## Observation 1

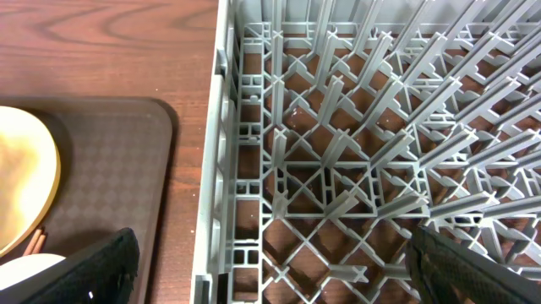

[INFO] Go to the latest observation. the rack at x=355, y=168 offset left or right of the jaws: Right: 3.7 inches.
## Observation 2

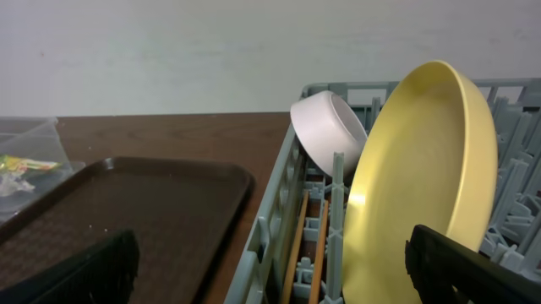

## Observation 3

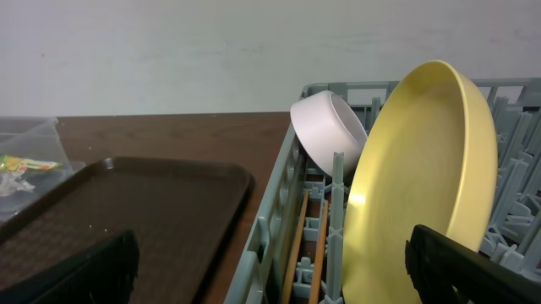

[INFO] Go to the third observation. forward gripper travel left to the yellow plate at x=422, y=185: 3.9 inches.
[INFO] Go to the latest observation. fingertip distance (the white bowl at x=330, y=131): 9.1 inches.
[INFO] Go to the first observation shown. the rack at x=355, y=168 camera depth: 11.6 inches.
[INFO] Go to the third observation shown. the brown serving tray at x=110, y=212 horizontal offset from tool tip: Left: 8.7 inches.
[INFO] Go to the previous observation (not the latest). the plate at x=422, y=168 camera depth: 8.2 inches.
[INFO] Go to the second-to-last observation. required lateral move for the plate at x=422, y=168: Right.
